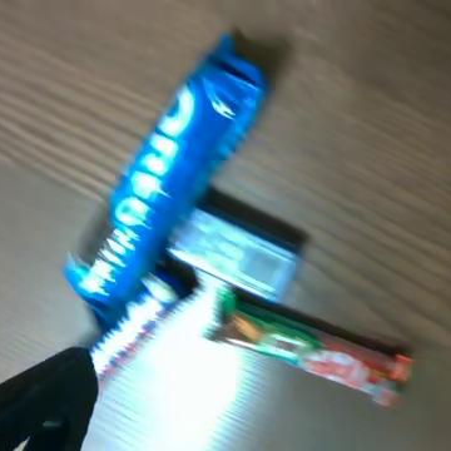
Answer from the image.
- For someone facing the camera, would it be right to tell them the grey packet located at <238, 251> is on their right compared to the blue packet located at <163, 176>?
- no
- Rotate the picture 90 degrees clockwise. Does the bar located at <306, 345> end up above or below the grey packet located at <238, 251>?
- below
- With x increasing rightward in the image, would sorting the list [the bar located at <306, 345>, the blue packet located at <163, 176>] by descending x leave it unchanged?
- yes
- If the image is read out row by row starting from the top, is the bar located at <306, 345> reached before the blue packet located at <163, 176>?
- no
